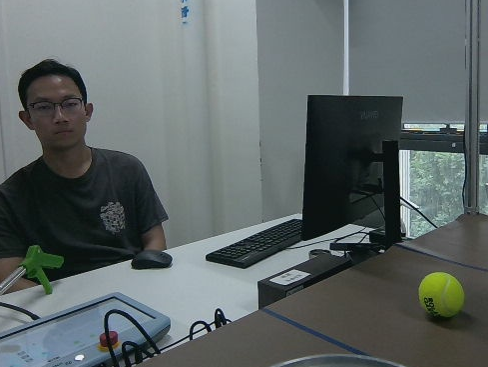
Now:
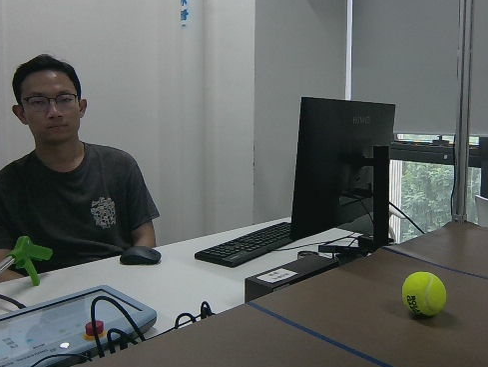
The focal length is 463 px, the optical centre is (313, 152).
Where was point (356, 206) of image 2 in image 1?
[367, 202]
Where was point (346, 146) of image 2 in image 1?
[355, 142]
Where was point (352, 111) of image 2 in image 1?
[360, 106]
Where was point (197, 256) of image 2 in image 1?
[208, 258]
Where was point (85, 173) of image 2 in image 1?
[93, 178]
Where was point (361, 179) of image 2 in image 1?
[371, 175]
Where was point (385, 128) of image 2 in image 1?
[393, 121]
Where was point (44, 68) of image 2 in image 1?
[49, 73]
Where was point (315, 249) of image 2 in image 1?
[327, 247]
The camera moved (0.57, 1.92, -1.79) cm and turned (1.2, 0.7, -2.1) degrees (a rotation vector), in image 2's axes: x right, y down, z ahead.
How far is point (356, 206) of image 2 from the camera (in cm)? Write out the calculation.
Same point in image 1: (367, 202)
Lens distortion: small
With the camera's turn undone = (367, 202) rotated by (-1.2, -0.7, 2.1) degrees = (359, 214)
Parallax in y = 214 - 206 = 8 px, too small to triangulate
Depth ≈ 123.4 cm
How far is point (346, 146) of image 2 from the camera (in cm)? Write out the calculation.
Same point in image 1: (355, 142)
Lens distortion: small
With the camera's turn undone = (355, 142) rotated by (-1.2, -0.7, 2.1) degrees = (349, 153)
Parallax in y = 153 - 146 = 7 px, too small to triangulate
Depth ≈ 116.0 cm
